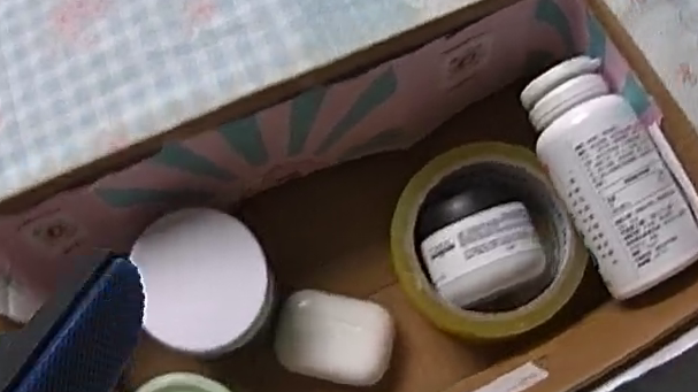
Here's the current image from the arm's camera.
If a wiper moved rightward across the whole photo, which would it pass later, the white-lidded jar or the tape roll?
the tape roll
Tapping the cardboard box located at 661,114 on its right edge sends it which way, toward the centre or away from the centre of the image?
toward the centre
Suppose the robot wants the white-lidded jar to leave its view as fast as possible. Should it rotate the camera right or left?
right
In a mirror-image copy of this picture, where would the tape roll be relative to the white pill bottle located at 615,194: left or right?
right
